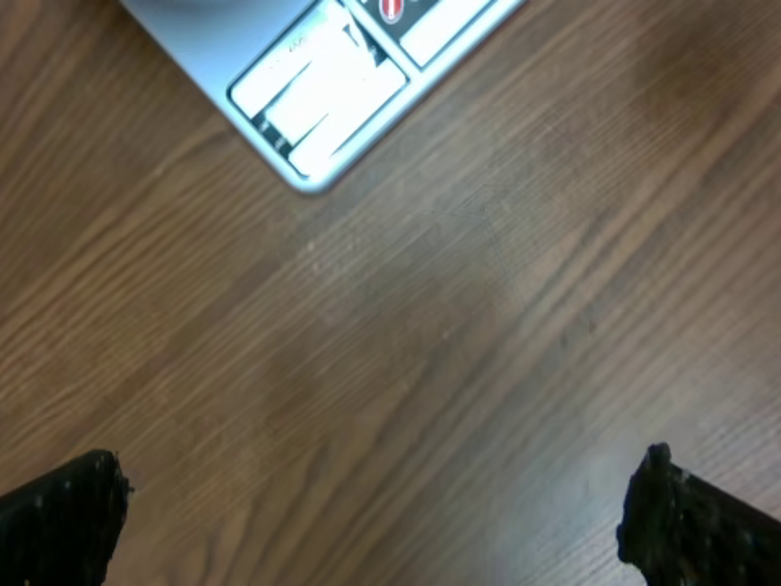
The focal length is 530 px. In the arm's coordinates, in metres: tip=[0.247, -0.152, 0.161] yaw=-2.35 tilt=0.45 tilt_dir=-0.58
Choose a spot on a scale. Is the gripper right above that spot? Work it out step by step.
Scale: at (313, 70)
Where the gripper would land: (413, 355)
Error right in the picture ≈ -0.046 m
Error up in the picture ≈ 0.133 m
Picture right, in the arm's axes = (cos(yaw), sin(yaw)) = (cos(-2.35), sin(-2.35)) = (-0.703, -0.711)
Picture up, in the arm's axes = (-sin(yaw), cos(yaw)) = (0.711, -0.703)
Move = error right × picture right + error up × picture up = -0.046 × (-0.703, -0.711) + 0.133 × (0.711, -0.703) = (0.127, -0.061) m
Target = tip + move = (0.247, -0.152) + (0.127, -0.061) = (0.374, -0.213) m
Length of the move = √(0.127² + (-0.061)²) = 0.141 m
Lined up (within 0.02 m)? 0.141 ≥ 0.02, so no
